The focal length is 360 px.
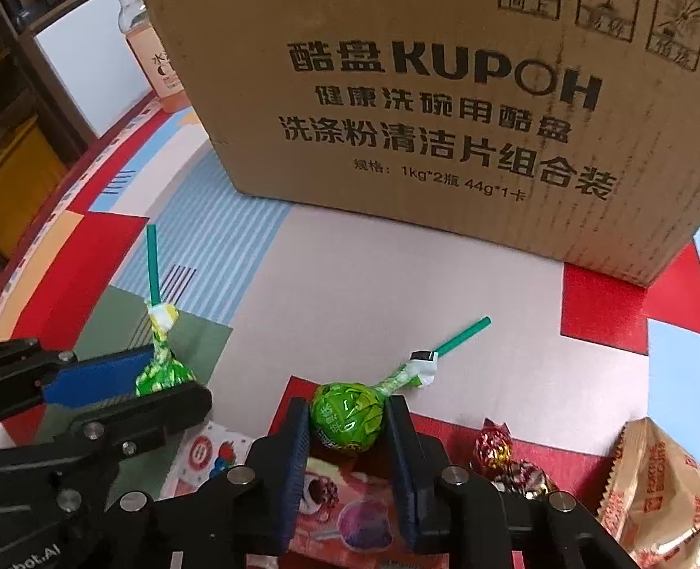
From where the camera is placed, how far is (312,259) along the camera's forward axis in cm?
17.4

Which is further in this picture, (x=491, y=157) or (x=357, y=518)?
(x=491, y=157)

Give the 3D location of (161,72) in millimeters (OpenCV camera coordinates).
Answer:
(-182, -212, 276)

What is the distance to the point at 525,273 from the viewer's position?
0.491ft

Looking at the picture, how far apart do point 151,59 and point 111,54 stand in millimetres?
715

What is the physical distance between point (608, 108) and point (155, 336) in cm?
16.5

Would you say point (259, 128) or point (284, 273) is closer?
point (259, 128)

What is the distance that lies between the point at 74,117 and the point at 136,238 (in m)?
0.859

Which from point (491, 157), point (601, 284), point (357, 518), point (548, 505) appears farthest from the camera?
point (601, 284)

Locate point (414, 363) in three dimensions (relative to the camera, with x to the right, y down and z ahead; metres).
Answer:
(0.024, 0.029, 0.130)

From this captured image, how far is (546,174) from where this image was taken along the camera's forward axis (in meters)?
0.111

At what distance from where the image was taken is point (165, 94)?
299mm

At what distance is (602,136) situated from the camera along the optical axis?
8.7 cm

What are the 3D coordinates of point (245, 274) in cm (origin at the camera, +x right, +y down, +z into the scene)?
(-5.2, -0.6, 17.7)

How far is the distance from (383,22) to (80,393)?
0.548 ft

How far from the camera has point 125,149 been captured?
0.976ft

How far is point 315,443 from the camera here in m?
0.115

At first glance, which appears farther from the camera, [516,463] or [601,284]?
[601,284]

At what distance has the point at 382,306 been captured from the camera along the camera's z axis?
6.04 inches

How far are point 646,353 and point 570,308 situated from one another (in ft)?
0.142

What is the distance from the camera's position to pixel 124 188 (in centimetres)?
25.4

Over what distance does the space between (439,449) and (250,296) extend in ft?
0.376

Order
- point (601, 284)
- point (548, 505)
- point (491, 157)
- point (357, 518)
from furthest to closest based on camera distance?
point (601, 284) → point (491, 157) → point (357, 518) → point (548, 505)
